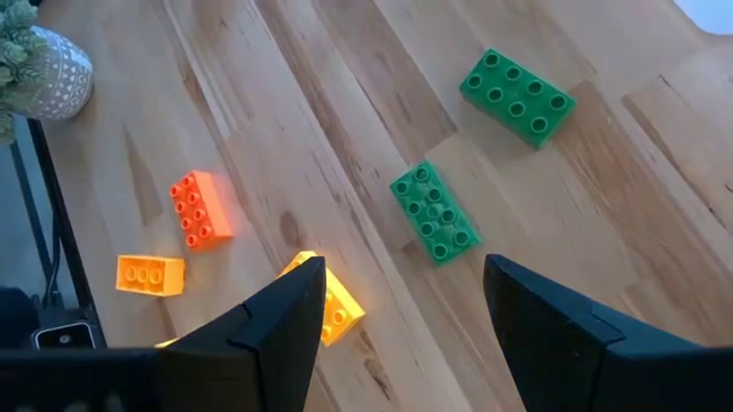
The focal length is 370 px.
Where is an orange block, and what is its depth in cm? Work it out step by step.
Position in the image: (204, 224)
Opposite edges: (186, 175), (212, 246)
Size in pixels = √((212 − 186)² + (246 − 175)²) = 76 px
Physical size ≈ 6.7 cm
Depth = focal length × physical size / size in pixels = 370 × 6.7 / 76 = 32.6 cm
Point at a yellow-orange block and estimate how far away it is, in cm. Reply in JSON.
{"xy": [341, 310], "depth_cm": 26.0}
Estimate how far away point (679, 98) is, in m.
0.212
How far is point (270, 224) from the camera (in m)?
0.311
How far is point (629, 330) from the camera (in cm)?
6.3
